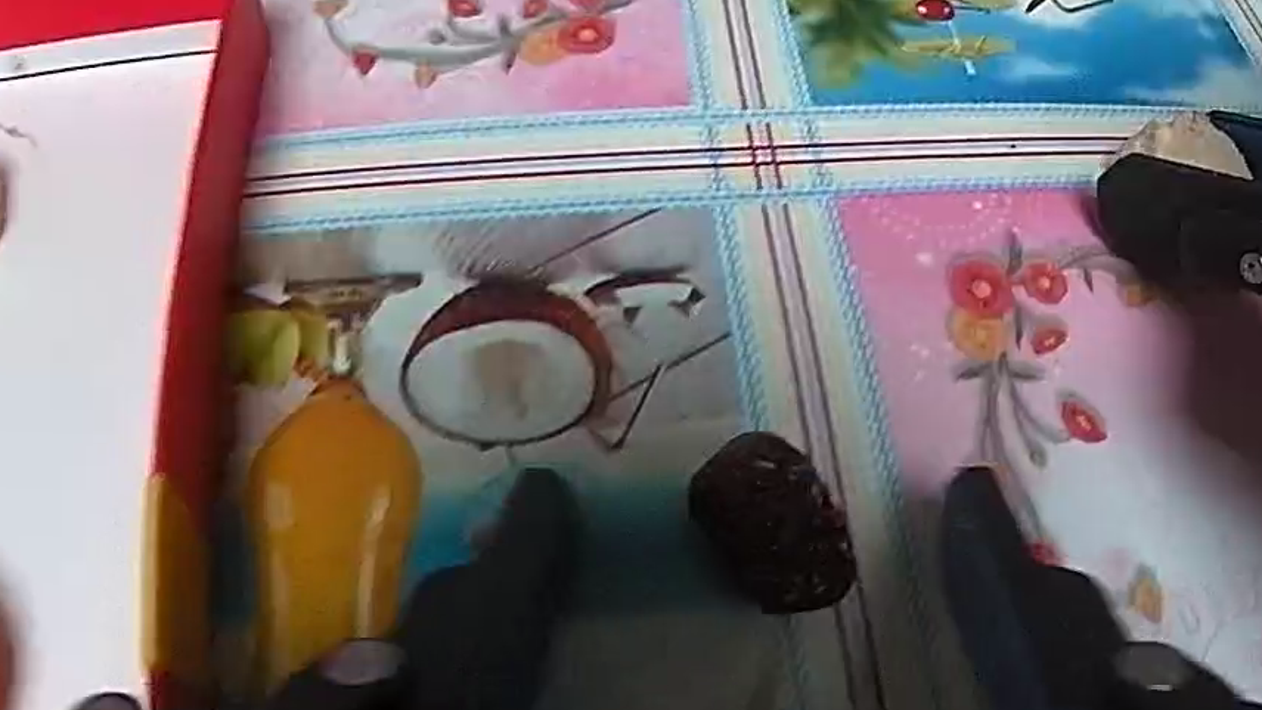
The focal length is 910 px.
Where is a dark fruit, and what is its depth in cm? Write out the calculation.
Position in the image: (769, 524)
Endpoints: (731, 438), (811, 611)
Size in pixels = sqrt((811 - 731)**2 + (611 - 438)**2) = 191 px
Real size ~ 2.7 cm
Depth = focal length * real size / size in pixels = 910 * 2.7 / 191 = 12.9 cm
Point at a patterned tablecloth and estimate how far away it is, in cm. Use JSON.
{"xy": [498, 31], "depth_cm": 18.1}
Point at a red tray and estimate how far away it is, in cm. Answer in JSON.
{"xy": [229, 117], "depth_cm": 14.1}
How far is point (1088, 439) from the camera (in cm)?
14.3
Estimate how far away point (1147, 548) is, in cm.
13.3
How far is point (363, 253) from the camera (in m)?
0.148
